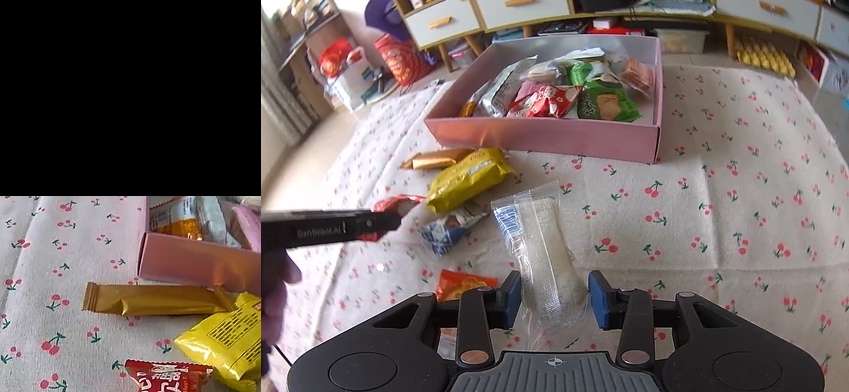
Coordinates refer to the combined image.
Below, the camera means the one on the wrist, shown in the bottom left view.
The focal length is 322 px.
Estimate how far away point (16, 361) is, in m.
0.195
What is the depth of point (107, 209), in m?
0.296
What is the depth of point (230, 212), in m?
0.296
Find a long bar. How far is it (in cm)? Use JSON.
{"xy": [157, 300], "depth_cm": 21.7}
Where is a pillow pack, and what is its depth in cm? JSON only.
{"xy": [244, 339], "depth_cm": 19.8}
